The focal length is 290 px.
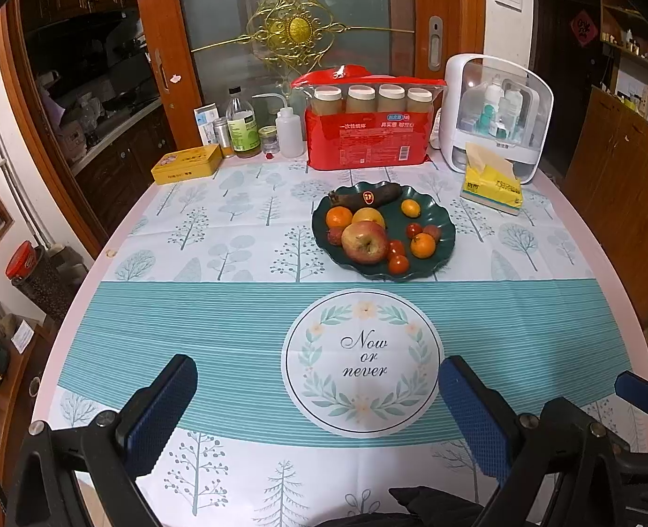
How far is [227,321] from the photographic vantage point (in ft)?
1.246

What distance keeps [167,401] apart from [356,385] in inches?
10.53

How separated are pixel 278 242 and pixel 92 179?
1288mm

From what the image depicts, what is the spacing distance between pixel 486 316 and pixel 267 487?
35.6cm

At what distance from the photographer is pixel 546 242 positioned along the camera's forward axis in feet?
1.492

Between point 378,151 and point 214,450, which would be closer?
point 214,450

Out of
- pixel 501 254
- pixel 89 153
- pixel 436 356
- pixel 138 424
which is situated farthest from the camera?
pixel 89 153

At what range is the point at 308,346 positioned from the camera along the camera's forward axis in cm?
35.0

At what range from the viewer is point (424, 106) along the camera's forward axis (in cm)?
52.3

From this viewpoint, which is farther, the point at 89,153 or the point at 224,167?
the point at 89,153

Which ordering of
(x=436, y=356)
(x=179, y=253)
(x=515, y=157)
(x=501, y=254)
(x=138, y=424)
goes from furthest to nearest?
(x=515, y=157) → (x=179, y=253) → (x=501, y=254) → (x=436, y=356) → (x=138, y=424)

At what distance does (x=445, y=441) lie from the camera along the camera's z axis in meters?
0.255

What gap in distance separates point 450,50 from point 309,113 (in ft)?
1.465

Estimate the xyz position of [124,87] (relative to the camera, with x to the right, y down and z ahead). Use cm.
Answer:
(-153.7, -140.6, 154.2)

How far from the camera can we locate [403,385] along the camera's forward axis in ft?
1.011

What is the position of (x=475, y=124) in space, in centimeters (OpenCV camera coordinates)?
(34.0, -31.4, 53.1)

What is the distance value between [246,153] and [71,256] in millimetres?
1187

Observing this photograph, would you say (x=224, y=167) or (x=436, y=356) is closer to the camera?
(x=436, y=356)

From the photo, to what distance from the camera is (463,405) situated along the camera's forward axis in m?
0.087

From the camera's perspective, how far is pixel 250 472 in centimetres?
24.4

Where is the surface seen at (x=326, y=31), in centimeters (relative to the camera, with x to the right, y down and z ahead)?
(1.1, -58.9, 55.8)

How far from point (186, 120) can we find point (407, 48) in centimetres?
65.8

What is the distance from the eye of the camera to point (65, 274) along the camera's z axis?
108.2 cm
